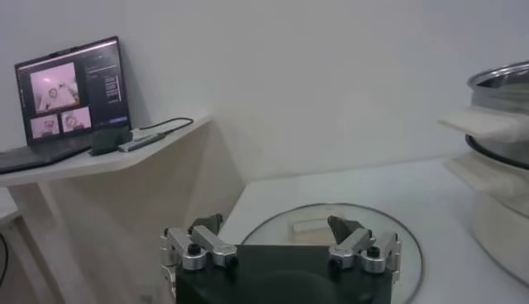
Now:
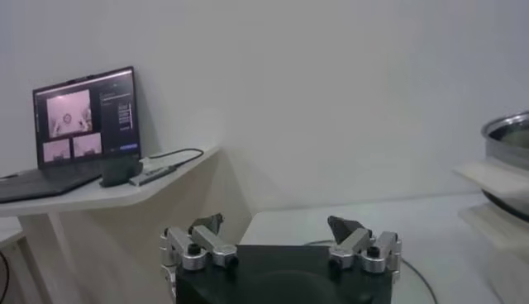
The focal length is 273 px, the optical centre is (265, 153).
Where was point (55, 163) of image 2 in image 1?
[44, 139]
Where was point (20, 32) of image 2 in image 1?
out of view
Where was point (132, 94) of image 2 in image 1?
[119, 66]
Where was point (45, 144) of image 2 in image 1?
[32, 120]
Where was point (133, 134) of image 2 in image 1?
[122, 106]
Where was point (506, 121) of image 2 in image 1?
[493, 73]
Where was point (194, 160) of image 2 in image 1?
[184, 128]
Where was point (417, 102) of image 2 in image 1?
[408, 64]
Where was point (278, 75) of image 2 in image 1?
[267, 41]
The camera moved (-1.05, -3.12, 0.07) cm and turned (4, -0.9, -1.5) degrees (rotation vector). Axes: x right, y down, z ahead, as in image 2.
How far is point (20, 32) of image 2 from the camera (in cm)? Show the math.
In image 1: out of view, so can't triangulate
Depth by eye ≈ 82.1 cm
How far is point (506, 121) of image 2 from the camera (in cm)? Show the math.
In image 1: (493, 73)
Lens distortion: small
With the camera's turn undone = (493, 73) rotated by (-4, 0.9, 1.5) degrees = (498, 98)
Parallax in y = 98 - 121 = -23 px
Pixels from centre = 98 - 153 = -55 px
Depth = (focal length × move down - pixels from centre × move ahead) / parallax = (273 × (-3.12) - (-55) × 0.07) / (-23) = (-851.76 - (-3.85)) / (-23) = -847.91 / (-23) = 36.9 cm
